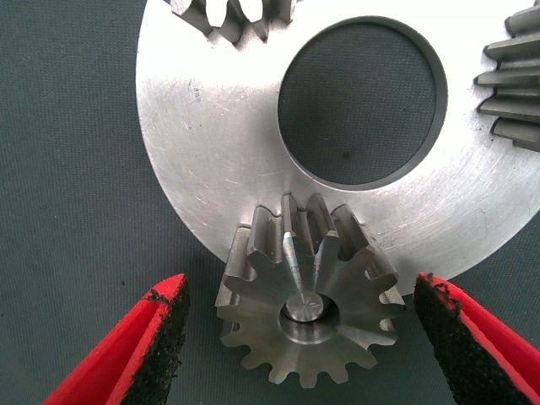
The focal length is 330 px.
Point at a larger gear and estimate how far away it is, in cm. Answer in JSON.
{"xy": [305, 297], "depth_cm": 9.0}
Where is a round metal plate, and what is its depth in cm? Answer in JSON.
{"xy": [443, 213], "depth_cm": 10.6}
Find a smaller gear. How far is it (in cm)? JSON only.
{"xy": [225, 17], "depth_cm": 6.8}
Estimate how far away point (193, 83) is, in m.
0.094
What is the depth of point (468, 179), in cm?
10.2
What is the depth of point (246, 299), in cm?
8.6
